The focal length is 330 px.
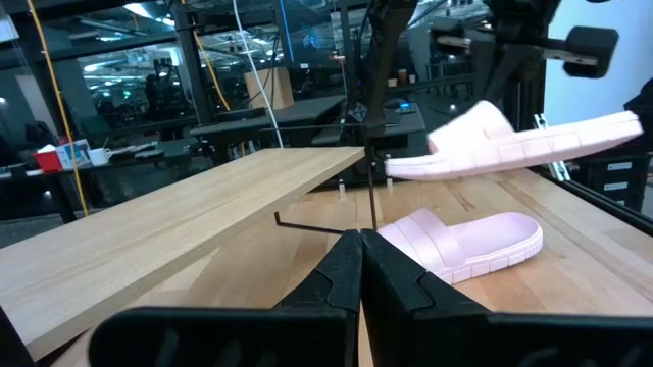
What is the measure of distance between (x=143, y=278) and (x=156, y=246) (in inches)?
1.84

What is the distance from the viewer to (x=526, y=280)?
0.372 meters

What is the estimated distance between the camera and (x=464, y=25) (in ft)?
1.260

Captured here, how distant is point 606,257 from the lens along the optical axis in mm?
392

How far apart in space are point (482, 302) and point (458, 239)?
3.03 inches

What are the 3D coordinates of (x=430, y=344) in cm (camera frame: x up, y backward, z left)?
(-2.3, -4.9, -1.5)

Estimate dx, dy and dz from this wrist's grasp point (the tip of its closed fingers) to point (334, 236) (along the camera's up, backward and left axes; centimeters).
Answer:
(-6.3, -44.2, 0.2)

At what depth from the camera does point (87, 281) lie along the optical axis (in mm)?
216

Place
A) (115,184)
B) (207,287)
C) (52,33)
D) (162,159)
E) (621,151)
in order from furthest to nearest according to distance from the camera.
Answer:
(52,33)
(115,184)
(162,159)
(621,151)
(207,287)

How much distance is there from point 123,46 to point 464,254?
3.874 meters

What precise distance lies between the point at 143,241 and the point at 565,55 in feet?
1.414

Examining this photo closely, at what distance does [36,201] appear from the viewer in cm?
339.6

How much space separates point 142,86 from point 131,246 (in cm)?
366.7

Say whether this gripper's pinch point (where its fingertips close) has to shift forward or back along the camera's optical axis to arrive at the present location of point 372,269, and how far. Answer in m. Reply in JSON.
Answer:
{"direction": "back", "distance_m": 0.029}

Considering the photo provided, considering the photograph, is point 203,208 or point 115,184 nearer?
point 203,208

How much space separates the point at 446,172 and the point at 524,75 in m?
0.153

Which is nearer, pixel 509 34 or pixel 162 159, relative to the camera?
pixel 509 34

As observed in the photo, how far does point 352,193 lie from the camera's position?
2.402 feet

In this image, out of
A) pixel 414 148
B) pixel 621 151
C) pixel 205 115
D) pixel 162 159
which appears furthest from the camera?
pixel 162 159

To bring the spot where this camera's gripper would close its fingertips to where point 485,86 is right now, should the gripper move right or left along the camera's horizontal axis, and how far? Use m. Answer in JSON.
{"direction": "right", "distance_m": 0.163}

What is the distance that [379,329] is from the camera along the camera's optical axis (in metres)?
0.078

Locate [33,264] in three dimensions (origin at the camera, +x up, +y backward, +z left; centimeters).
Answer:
(-6.1, -25.5, 23.2)

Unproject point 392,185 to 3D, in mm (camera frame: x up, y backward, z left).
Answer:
(3, -744, -141)

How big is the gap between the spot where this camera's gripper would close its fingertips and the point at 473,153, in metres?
0.259

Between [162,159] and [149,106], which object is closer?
[162,159]

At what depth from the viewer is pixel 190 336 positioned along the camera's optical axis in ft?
0.113

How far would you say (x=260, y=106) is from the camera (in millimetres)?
1218
